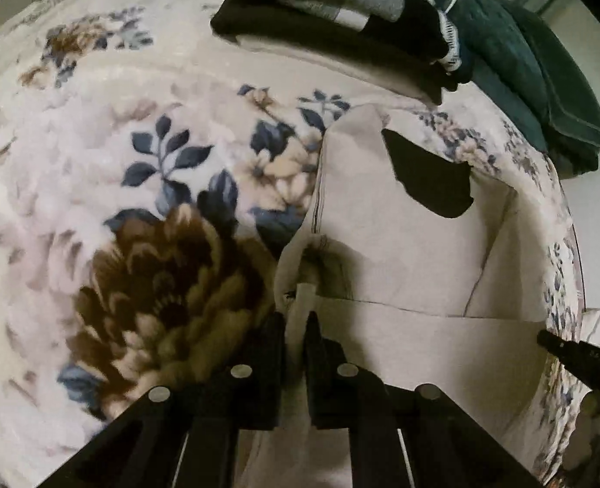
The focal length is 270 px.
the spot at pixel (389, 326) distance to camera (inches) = 6.8
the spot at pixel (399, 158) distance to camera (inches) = 9.5
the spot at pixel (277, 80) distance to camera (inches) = 9.0
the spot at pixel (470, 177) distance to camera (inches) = 11.1
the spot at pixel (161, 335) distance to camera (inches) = 5.2
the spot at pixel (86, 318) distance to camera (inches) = 4.6
